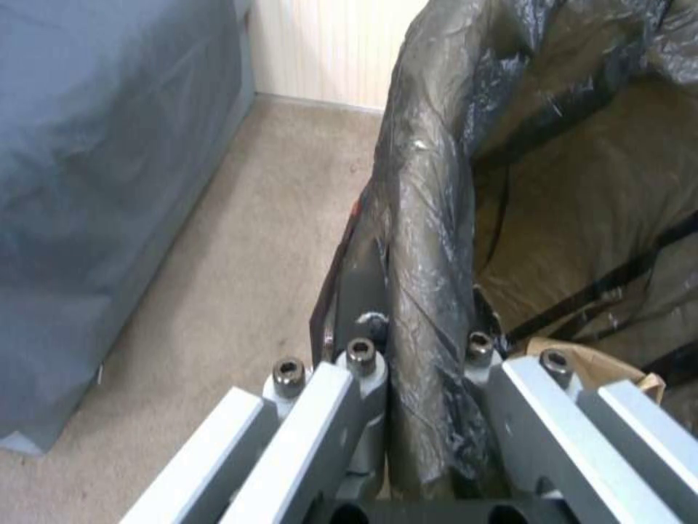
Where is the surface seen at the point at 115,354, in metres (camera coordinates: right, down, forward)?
(-0.377, 0.104, 0.577)

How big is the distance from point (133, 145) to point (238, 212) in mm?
278

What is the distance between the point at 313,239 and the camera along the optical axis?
71.3cm

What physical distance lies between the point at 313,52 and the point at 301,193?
1.021ft

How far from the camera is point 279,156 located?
859 mm

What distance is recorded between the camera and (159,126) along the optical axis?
0.54m

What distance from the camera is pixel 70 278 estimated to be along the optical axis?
0.41 metres

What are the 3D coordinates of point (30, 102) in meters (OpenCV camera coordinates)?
(-0.345, -0.135, 0.388)

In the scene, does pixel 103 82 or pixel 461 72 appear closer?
pixel 461 72

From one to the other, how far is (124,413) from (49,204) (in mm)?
256

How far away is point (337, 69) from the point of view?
3.023 ft

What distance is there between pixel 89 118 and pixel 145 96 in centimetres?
9.6

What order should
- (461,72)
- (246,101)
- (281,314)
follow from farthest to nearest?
1. (246,101)
2. (281,314)
3. (461,72)

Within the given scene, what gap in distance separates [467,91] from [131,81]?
0.50 m

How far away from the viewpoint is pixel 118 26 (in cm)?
50.1

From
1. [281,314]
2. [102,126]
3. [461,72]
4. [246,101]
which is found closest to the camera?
[461,72]

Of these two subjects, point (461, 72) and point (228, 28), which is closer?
point (461, 72)

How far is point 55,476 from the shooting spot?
47.4 cm

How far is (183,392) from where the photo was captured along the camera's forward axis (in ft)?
1.78

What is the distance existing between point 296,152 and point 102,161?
0.48m

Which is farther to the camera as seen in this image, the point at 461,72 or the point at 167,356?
the point at 167,356

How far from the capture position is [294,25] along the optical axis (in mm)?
879

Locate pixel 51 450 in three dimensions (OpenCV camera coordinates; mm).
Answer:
(-408, 188, 492)
